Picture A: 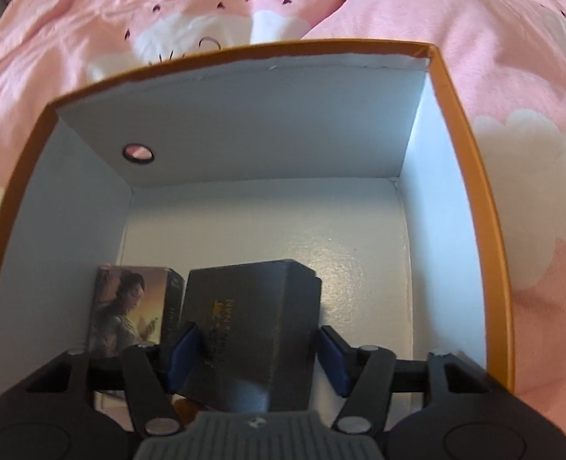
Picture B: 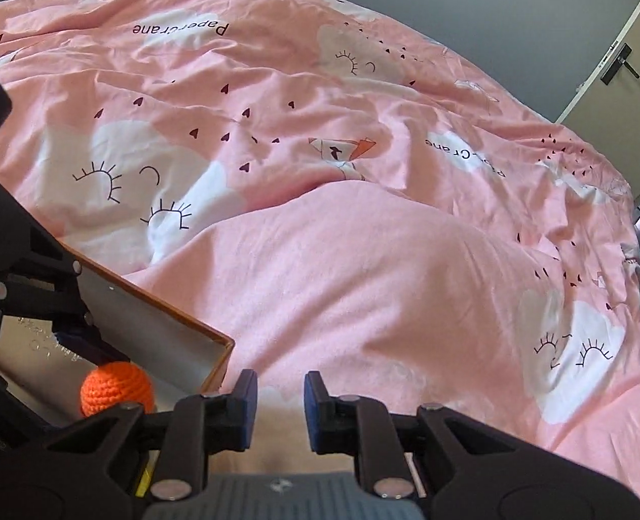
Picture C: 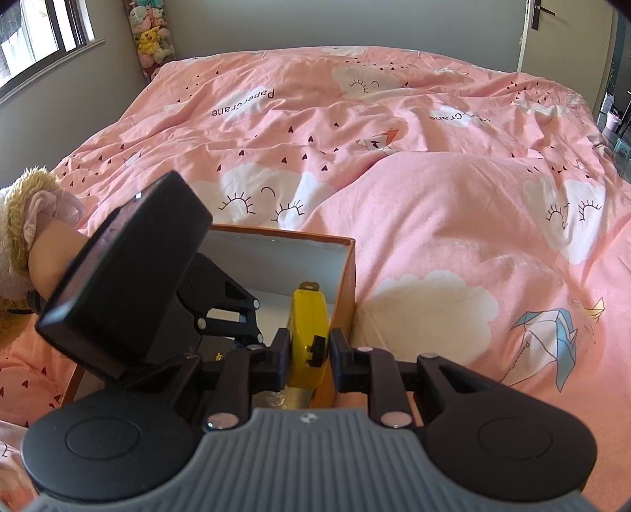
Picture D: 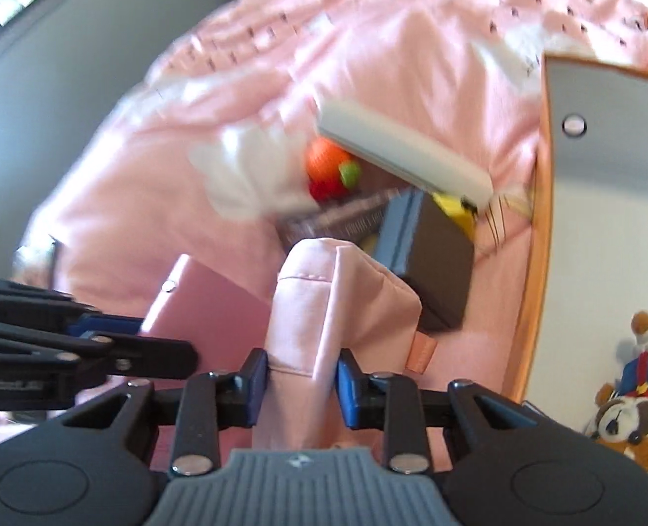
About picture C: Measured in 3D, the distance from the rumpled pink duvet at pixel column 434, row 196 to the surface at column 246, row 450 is 12.9 inches.
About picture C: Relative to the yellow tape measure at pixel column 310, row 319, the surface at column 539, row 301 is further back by 3.8 inches.
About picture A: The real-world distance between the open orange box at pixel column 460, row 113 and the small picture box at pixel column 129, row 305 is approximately 7.7 inches.
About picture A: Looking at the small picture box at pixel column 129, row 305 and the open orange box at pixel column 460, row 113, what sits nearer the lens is the open orange box.
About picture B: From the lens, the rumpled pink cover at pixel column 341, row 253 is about 11.1 inches away.
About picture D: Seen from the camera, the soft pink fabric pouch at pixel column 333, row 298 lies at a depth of 5.1 inches.
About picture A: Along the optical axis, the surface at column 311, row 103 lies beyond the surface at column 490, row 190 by 2.5 inches.
